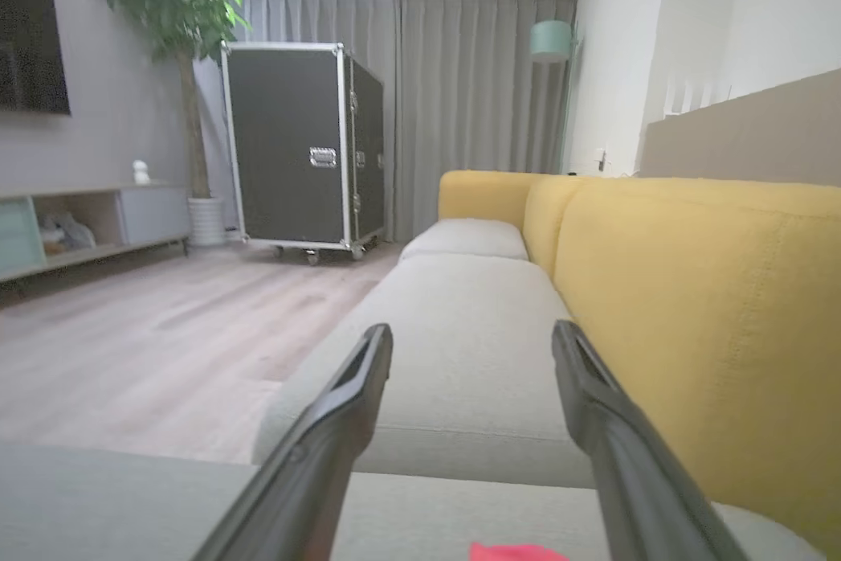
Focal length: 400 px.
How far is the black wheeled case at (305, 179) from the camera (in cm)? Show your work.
True size: about 117.5 cm
Opposite edges: (302, 44), (307, 253)
Size in pixels = sqrt((307 - 302)^2 + (253 - 44)^2) = 209 px
Depth = focal length * true size / size in pixels = 400 * 117.5 / 209 = 224.9 cm
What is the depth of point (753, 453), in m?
0.46
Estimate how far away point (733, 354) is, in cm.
44.2
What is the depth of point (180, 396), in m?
1.12
